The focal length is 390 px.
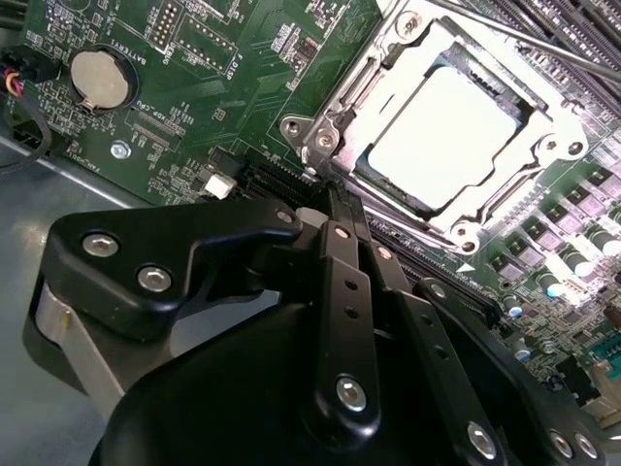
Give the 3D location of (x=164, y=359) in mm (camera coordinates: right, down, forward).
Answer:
(-27, 24, 70)

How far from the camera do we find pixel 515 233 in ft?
0.560

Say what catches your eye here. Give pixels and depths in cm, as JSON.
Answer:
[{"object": "round coin battery", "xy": [98, 78], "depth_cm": 13.5}, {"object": "green motherboard", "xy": [194, 87], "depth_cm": 14.2}]

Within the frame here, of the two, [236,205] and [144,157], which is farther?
[144,157]

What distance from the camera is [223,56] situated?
0.136 meters

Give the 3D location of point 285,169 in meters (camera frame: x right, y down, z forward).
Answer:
(-0.010, -0.025, 0.158)

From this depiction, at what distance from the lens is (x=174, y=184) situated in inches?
6.43

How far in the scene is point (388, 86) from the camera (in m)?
0.133

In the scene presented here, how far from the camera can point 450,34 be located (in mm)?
125

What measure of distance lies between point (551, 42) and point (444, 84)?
0.039 meters

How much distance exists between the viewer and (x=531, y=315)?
0.195 metres

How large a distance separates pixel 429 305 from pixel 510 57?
0.093 meters

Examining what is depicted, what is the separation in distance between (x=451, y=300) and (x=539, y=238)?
0.075 m

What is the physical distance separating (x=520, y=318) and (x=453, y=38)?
5.66 inches

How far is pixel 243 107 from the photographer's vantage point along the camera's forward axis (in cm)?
14.5

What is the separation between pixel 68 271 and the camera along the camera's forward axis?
0.228 ft

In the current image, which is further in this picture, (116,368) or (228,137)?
(228,137)

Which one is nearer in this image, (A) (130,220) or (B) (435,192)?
(A) (130,220)
